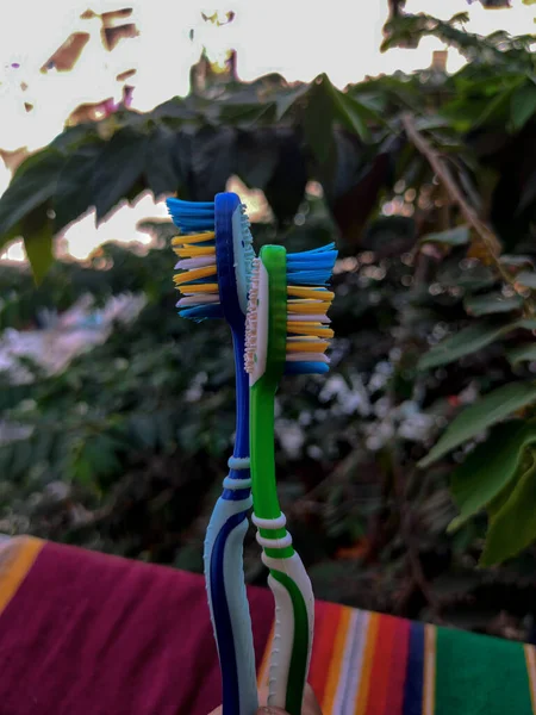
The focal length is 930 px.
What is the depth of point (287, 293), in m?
0.22
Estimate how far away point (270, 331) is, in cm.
21.3
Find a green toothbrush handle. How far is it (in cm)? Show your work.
Position in the image: (279, 564)
Endpoints: (257, 383), (298, 714)
Span in the image = √((298 − 257)² + (714 − 383)²) = 334 px
True span ≈ 7.9 cm
Distance from the camera = focal length × true span ÷ span in the image = 930 × 7.9 ÷ 334 = 22.0 cm
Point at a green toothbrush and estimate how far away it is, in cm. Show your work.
Position in the image: (267, 362)
Endpoints: (281, 706), (285, 252)
Span in the image = √((285 − 281)² + (706 − 252)²) = 454 px
True span ≈ 10.6 cm
Distance from the camera = focal length × true span ÷ span in the image = 930 × 10.6 ÷ 454 = 21.7 cm
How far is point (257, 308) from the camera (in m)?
0.21
